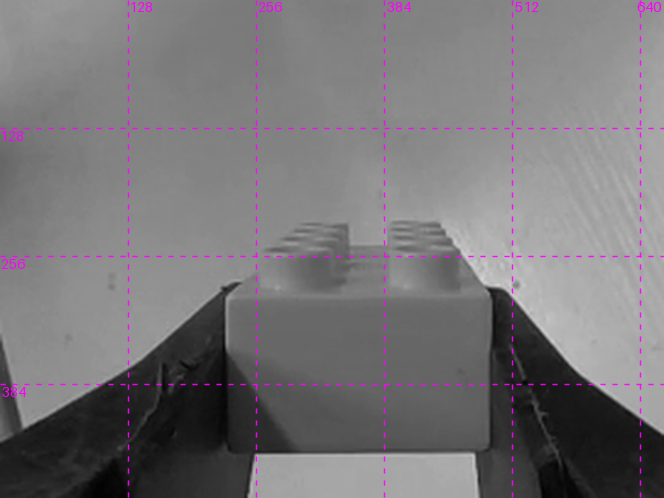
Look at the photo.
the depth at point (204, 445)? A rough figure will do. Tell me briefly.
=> 4in, roughly.
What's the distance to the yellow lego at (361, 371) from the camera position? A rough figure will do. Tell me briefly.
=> Looks like 5in.
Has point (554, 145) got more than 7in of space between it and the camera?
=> Yep
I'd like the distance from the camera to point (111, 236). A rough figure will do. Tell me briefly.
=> About 20in from the camera.
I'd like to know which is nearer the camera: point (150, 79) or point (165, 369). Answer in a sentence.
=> It looks like point (165, 369) is nearer.
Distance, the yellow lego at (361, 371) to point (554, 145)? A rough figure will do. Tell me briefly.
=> Somewhere around 12in.
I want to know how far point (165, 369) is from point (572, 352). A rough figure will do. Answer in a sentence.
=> They're about 12in apart.
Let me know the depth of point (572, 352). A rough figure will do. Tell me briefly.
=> Somewhere near 15in.
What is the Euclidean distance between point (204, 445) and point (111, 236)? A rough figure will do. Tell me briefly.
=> Around 17in, point to point.
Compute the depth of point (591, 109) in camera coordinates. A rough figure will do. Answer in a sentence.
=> I'd say 15in.
